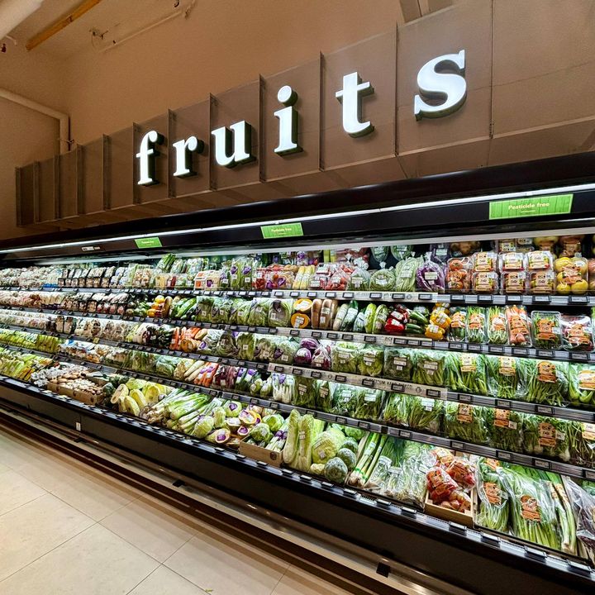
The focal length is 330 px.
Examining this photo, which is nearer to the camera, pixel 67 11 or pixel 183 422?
pixel 183 422

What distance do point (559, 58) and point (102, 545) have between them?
422cm

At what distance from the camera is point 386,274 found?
209cm

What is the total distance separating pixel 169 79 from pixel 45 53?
3.05m

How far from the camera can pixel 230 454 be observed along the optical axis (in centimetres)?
222

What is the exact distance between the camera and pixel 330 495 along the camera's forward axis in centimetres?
179

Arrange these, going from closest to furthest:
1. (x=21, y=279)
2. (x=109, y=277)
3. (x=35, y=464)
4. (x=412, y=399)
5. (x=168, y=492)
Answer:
1. (x=412, y=399)
2. (x=168, y=492)
3. (x=35, y=464)
4. (x=109, y=277)
5. (x=21, y=279)

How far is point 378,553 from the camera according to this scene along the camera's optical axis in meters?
1.66

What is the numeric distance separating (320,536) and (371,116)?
9.71 ft

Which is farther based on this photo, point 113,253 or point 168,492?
point 113,253

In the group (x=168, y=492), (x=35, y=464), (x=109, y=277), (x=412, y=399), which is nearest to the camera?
(x=412, y=399)

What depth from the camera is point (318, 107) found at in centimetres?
295

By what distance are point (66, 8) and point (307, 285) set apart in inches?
230

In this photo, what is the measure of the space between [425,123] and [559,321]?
169 cm

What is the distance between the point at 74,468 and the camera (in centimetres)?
293

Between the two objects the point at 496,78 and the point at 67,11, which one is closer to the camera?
the point at 496,78

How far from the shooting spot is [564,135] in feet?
8.01

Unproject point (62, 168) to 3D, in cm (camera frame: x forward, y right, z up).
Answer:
(525, -370, 204)

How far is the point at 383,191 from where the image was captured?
1.74 meters

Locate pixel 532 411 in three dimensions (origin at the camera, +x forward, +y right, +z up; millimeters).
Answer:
(1571, 1109, -536)

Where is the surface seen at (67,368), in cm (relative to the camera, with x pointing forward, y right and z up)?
(364, -252, -77)

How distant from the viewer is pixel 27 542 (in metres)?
2.14

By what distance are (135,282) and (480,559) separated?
130 inches
